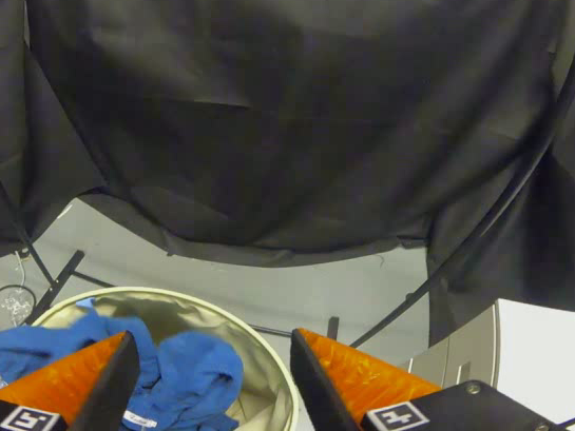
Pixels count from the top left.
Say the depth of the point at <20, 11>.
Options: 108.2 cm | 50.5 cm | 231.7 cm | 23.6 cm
50.5 cm
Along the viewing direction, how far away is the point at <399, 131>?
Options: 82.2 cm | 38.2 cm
82.2 cm
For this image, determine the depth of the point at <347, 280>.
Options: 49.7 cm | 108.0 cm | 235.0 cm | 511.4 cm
108.0 cm
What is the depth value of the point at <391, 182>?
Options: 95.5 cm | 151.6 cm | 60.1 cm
95.5 cm
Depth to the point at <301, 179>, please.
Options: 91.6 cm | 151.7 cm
91.6 cm
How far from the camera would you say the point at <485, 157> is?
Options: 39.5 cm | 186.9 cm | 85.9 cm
85.9 cm
